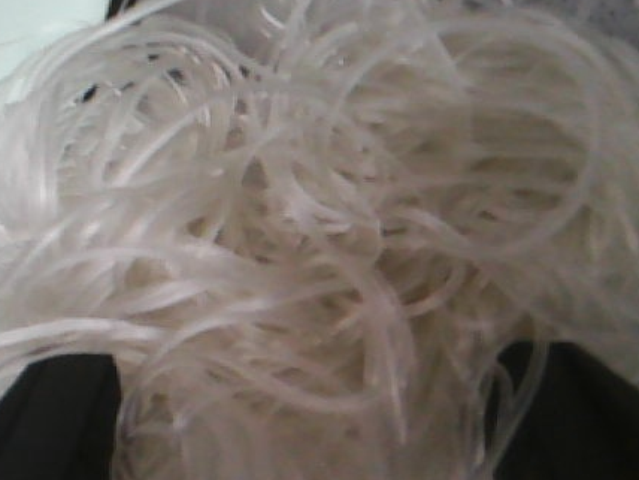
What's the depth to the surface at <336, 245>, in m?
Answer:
That's 0.115 m.
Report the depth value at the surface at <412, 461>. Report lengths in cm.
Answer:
Its depth is about 10.4 cm.
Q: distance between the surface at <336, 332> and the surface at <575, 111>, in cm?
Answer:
Best guess: 6.1 cm.
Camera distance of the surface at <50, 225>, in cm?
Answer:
Depth: 12.3 cm.
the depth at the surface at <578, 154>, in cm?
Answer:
12.8 cm, roughly.
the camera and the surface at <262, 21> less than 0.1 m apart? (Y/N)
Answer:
N
